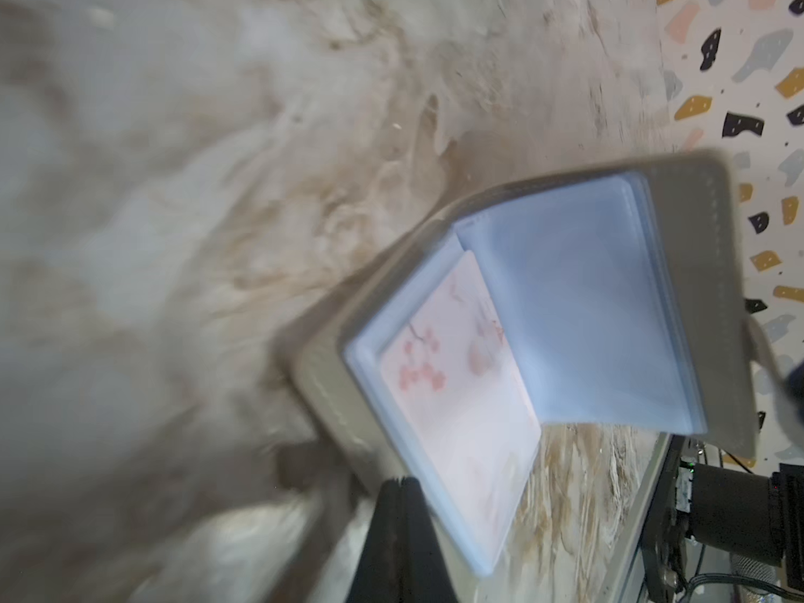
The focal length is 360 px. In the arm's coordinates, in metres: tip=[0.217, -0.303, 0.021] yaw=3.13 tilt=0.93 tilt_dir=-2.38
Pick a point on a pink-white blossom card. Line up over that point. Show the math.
Pink-white blossom card: at (453, 405)
Where the gripper would land: (368, 493)
Error right in the picture ~ 0.018 m
Error up in the picture ~ 0.022 m
Picture right, in the arm's axes = (cos(yaw), sin(yaw)) = (cos(3.13), sin(3.13)) = (-1.000, 0.012)
Picture up, in the arm's axes = (-sin(yaw), cos(yaw)) = (-0.012, -1.000)
Move = error right * picture right + error up * picture up = 0.018 * (-1.000, 0.012) + 0.022 * (-0.012, -1.000) = (-0.018, -0.022) m
New position = tip + move = (0.217, -0.303) + (-0.018, -0.022) = (0.199, -0.325) m
Distance to move = sqrt((-0.018)**2 + (-0.022)**2) = 0.028 m
Lined up to begin with (within 0.02 m)? 0.028 >= 0.02, so no
